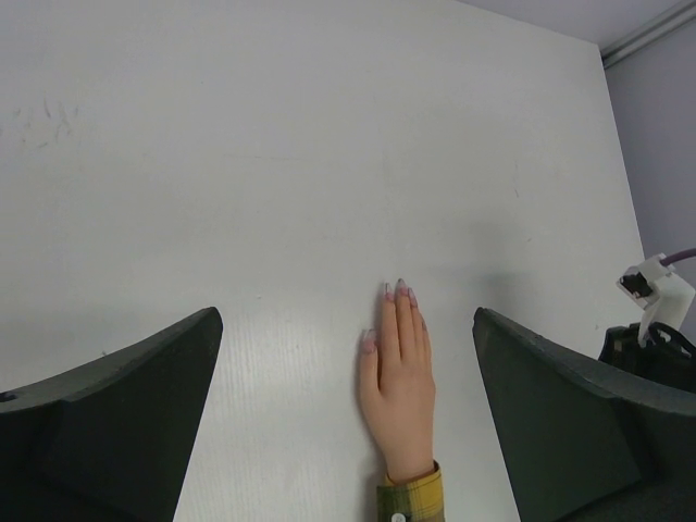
Estimate, in the real 3D scene, the distance from the spot at (364, 198) to the spot at (510, 62). (in cm)

35.7

distance camera the spot at (424, 284)
(in cm)

49.4

How far does the spot at (122, 148) lie from the point of view of this shot (cm)?

36.7

Roughly how far is the spot at (424, 284) from the spot at (533, 83) in the actual scene (cm)?

39.2

Estimate the distance between the camera and the spot at (533, 83). (in cm)

65.0

